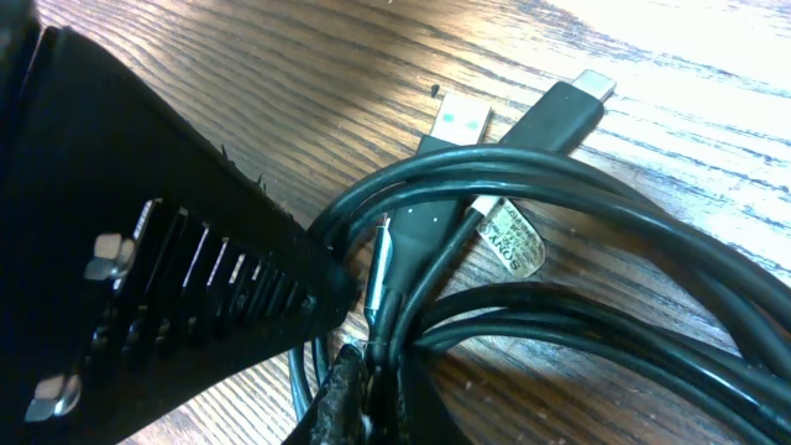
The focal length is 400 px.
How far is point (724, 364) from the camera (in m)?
0.072
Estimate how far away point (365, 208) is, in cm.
9.9
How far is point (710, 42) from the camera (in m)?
0.081
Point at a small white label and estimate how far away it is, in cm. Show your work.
Position in the image: (507, 230)
Opposite edges: (491, 213), (537, 269)
Size in the image = √((537 − 491)² + (269 − 213)²) = 72 px
Physical size ≈ 1.7 cm
Distance = focal length × physical size ÷ size in the image = 400 × 1.7 ÷ 72 = 9.4 cm
